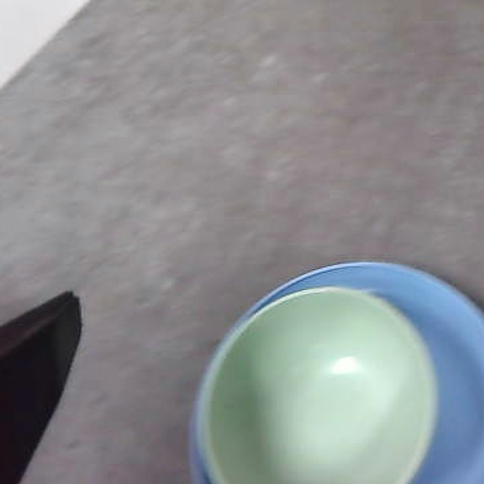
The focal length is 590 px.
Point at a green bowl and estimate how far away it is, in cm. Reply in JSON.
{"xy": [322, 391], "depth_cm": 39.0}
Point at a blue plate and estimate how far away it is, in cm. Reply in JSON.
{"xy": [479, 380], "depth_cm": 36.1}
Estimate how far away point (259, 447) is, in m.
0.37
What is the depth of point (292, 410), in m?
0.39
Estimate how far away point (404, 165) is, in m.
0.51
